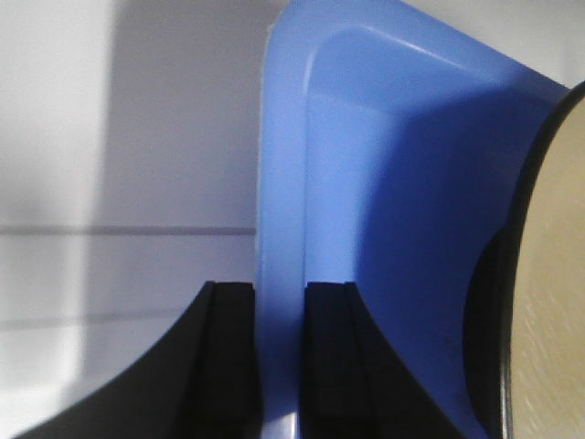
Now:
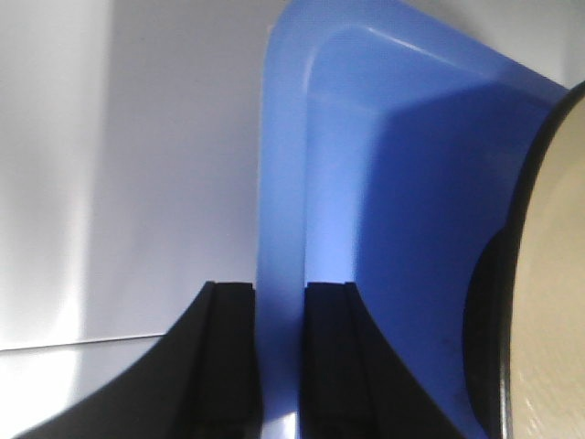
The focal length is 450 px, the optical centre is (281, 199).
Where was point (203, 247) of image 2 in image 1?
[182, 134]
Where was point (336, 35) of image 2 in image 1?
moved
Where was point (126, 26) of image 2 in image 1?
out of view
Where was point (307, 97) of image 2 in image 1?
moved
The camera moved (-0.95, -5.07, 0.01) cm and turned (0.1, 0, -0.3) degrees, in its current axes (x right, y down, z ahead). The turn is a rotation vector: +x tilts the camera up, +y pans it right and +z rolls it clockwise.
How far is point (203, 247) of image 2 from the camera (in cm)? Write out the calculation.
Match in image 1: (182, 134)
Lens distortion: small
Corrected for the turn = (182, 134) rotated by (-0.1, 0, 0.3) degrees = (182, 134)
Shift in y = 134 - 247 = -113 px
Pixels from centre = 134 - 199 = -65 px
Depth = (focal length × move down - pixels from centre × move ahead) / shift = (450 × (-5.07) - (-65) × 0.01) / (-113) = (-2281.5 - (-0.65)) / (-113) = -2280.85 / (-113) = 20.2 cm
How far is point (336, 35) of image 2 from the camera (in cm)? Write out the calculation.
Match in image 1: it moved, so can't triangulate
Depth by eye ≈ 11.5 cm
